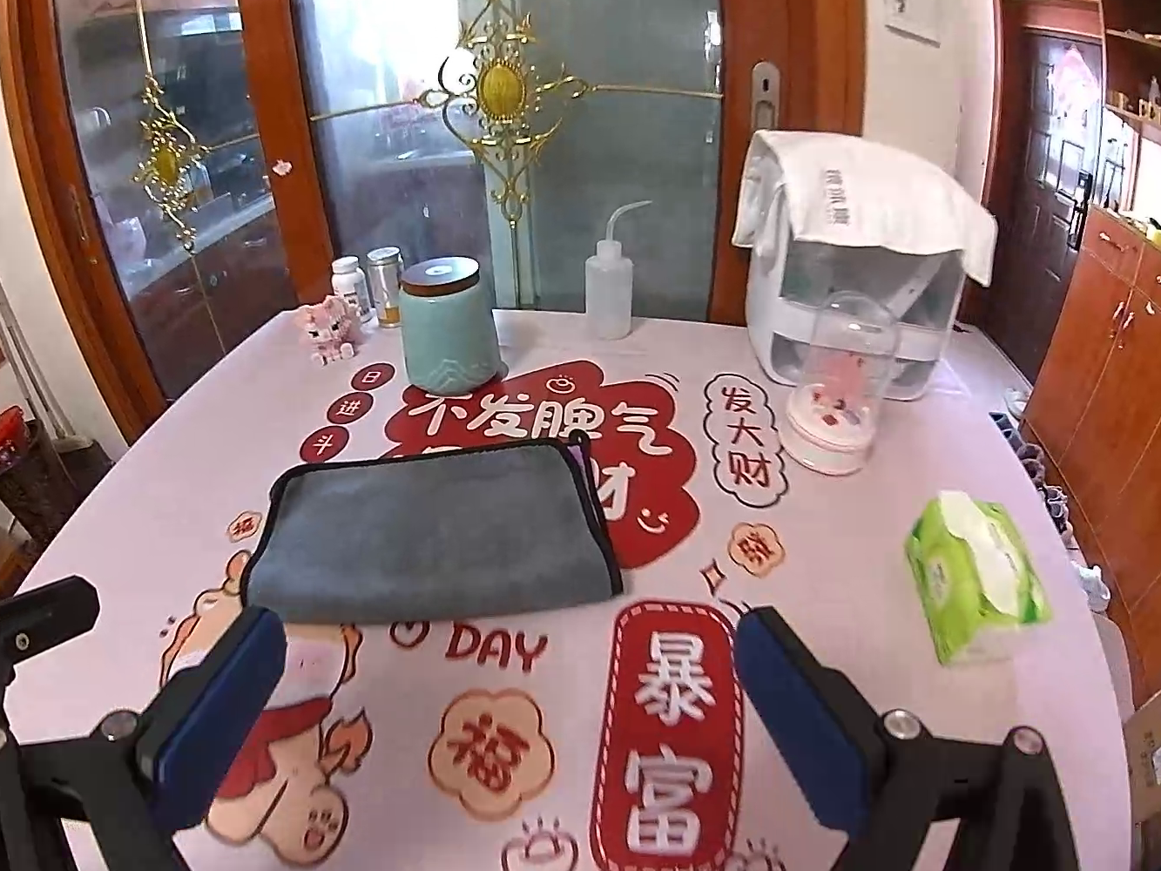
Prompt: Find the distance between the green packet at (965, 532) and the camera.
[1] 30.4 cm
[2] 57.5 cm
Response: [1] 30.4 cm

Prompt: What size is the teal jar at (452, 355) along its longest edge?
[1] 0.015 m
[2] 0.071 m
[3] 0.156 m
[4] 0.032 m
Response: [3] 0.156 m

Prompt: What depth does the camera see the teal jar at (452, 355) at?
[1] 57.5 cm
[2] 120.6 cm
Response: [1] 57.5 cm

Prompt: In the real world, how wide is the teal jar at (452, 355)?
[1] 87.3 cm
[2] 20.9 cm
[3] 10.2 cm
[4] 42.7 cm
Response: [3] 10.2 cm

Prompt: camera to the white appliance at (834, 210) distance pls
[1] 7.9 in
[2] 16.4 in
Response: [2] 16.4 in

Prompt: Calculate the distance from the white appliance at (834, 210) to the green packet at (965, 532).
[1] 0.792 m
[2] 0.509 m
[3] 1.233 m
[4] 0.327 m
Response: [4] 0.327 m

